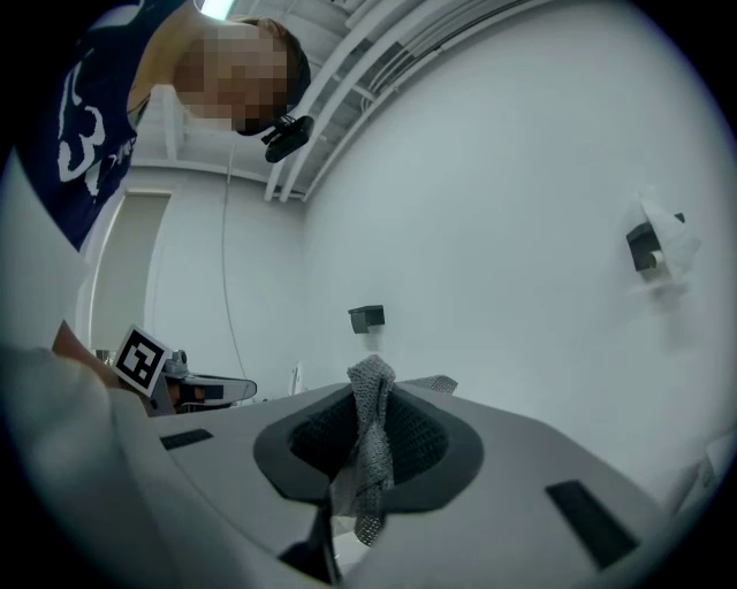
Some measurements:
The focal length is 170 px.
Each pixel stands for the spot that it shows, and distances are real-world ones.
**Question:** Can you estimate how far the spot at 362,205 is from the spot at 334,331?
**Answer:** 1.00 m

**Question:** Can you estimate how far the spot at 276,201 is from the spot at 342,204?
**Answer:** 1.27 m

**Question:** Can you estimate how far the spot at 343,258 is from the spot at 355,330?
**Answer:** 0.60 m

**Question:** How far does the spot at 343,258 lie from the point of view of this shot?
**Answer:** 1.32 m

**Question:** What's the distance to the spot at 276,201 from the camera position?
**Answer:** 1.98 m

